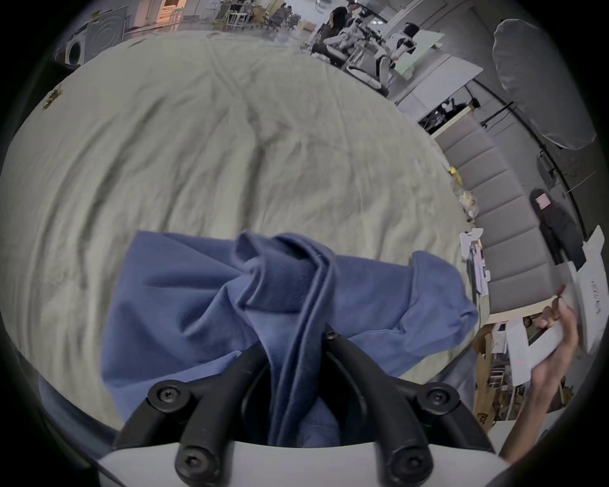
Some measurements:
Checking the point at (345,252) against the point at (205,207), the one with less depth is the point at (205,207).
Checking the point at (194,107) against the point at (232,277), the one with less depth is the point at (232,277).
Checking the point at (187,203) against the point at (375,134), the one with less depth is the point at (187,203).
The camera depth at the point at (360,167) is 26 cm.
Between the point at (375,134) and the point at (187,203), the distance is 42 cm.
